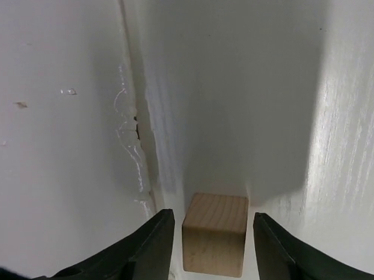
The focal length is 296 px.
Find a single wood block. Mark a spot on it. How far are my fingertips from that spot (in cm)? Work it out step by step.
Where the fingertips would meet: at (211, 218), depth ≈ 14.9 cm
Single wood block: at (215, 233), depth ≈ 13.2 cm
Forward = object depth - fingertip depth = 13.2 - 14.9 = -1.7 cm
Right of the fingertips ≈ 0.2 cm
Down from the fingertips ≈ 0.5 cm
Straight-line distance = √(forward² + right² + down²) = √((-1.7)² + 0.2² + 0.5²) = 1.8 cm
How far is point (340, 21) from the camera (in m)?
0.11
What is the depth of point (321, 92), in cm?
12.6
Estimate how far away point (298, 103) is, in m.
0.13
